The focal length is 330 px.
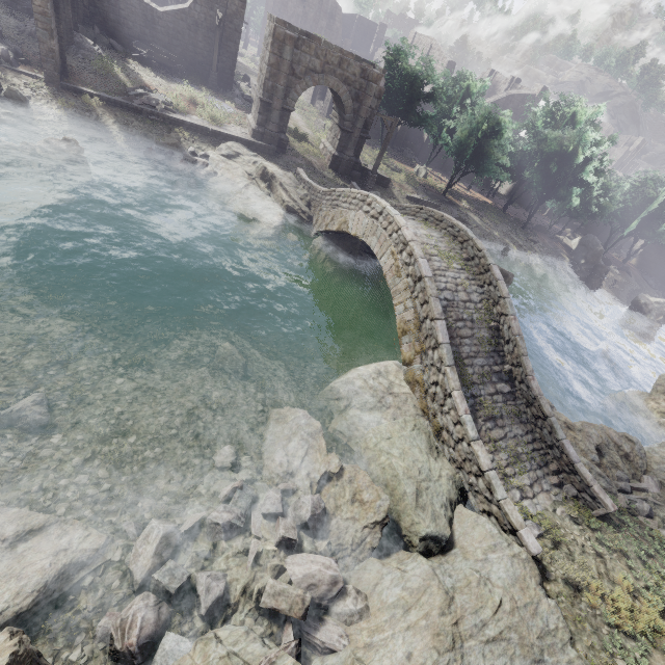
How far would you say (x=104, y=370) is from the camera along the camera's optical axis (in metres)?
8.89

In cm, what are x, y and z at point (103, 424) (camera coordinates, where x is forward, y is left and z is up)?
(771, 531, -213)

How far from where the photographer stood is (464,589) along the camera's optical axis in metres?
6.57

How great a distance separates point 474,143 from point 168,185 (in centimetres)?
2689

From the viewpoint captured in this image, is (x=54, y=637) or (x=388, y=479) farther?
(x=388, y=479)

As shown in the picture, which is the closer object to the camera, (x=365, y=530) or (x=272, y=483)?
(x=365, y=530)

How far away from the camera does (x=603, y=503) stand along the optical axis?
946cm

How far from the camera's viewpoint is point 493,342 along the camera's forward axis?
11961 millimetres

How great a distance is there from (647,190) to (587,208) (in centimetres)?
816

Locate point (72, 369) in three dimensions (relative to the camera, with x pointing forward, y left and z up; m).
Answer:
(8.55, 6.69, -0.95)

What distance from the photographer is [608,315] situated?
34875 mm

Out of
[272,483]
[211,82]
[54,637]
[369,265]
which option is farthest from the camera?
[211,82]

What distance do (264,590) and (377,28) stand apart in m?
81.4

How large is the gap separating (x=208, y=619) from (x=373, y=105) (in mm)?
26368

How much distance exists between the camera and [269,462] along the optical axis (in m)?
8.03

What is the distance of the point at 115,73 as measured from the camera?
18844mm

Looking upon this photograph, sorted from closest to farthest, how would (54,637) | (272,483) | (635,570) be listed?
(54,637) → (272,483) → (635,570)

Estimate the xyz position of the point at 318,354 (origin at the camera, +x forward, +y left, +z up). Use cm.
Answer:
(1252, 53, -84)

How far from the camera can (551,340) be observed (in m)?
23.6

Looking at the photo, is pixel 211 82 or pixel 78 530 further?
pixel 211 82

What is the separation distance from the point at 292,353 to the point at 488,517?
300 inches

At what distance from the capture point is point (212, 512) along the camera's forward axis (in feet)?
21.4

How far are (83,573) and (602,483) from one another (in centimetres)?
1438
